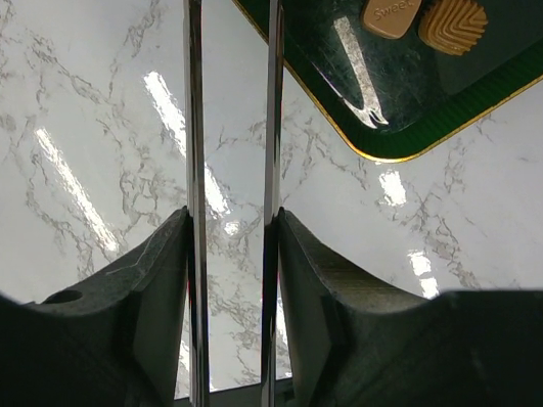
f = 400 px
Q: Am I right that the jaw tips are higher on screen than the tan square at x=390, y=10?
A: nope
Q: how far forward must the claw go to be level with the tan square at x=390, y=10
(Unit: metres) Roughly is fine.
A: 0.11
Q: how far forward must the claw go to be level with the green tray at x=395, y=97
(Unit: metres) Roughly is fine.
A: 0.10
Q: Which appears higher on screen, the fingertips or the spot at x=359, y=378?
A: the fingertips
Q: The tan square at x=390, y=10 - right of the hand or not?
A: yep
